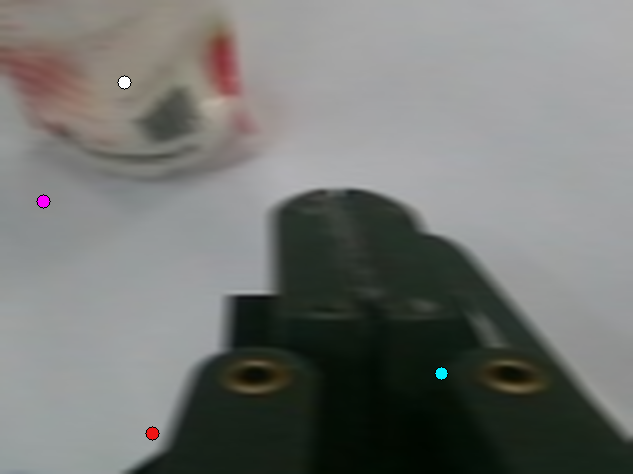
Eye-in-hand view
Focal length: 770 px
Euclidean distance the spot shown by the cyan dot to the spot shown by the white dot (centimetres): 23.1
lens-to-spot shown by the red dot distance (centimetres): 28.1
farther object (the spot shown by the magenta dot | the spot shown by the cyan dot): spot shown by the magenta dot
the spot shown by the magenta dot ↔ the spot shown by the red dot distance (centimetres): 13.1
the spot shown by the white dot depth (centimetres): 27.9
